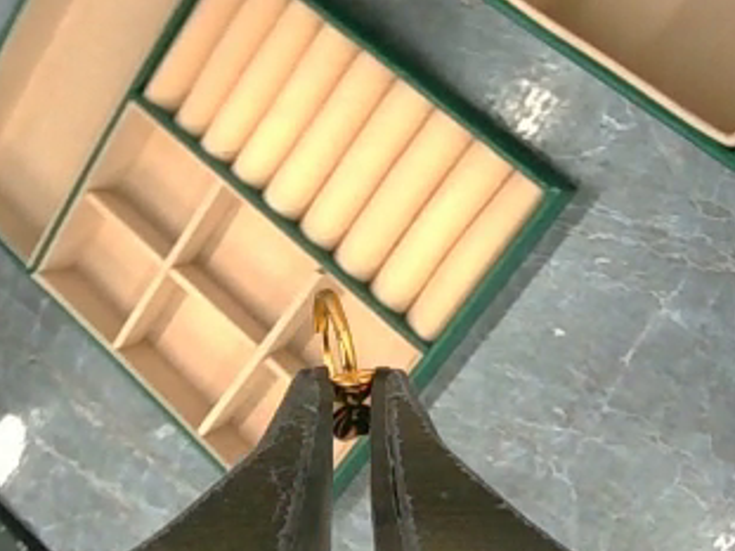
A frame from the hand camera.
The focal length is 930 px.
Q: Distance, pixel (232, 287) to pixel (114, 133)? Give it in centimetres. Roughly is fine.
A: 7 cm
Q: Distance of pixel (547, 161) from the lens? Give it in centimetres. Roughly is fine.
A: 30 cm
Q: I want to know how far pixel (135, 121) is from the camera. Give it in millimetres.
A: 343 mm
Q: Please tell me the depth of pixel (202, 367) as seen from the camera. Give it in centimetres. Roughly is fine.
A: 35 cm
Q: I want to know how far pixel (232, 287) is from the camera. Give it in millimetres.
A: 348 mm
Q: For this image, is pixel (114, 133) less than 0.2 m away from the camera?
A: No
